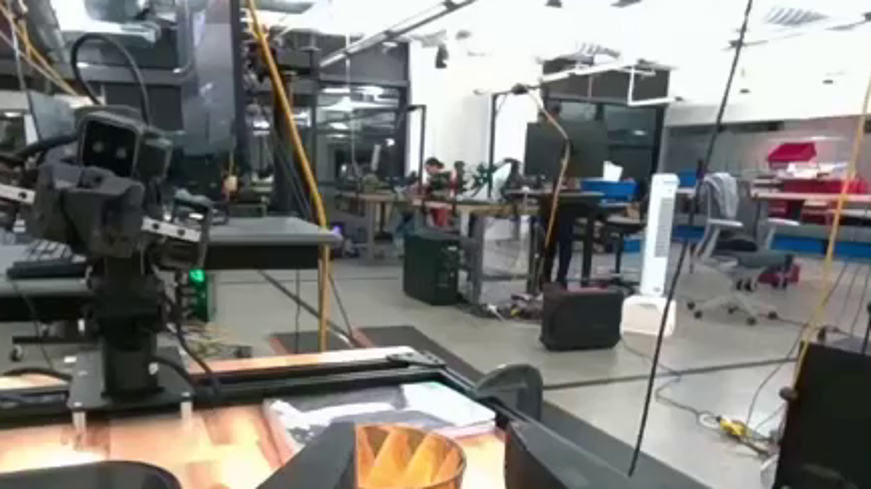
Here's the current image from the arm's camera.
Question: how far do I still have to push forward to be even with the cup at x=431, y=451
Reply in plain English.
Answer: To be level with the cup at x=431, y=451, the gripper must still advance 24.3 cm.

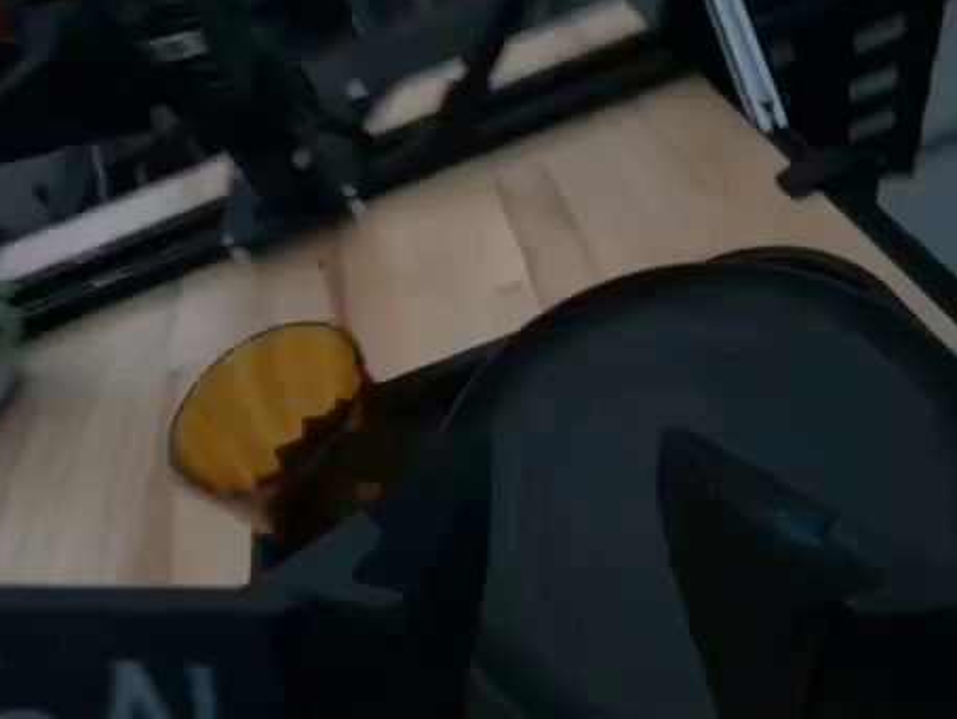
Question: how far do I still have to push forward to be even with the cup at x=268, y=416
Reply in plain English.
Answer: To be level with the cup at x=268, y=416, the gripper must still advance 17.1 cm.

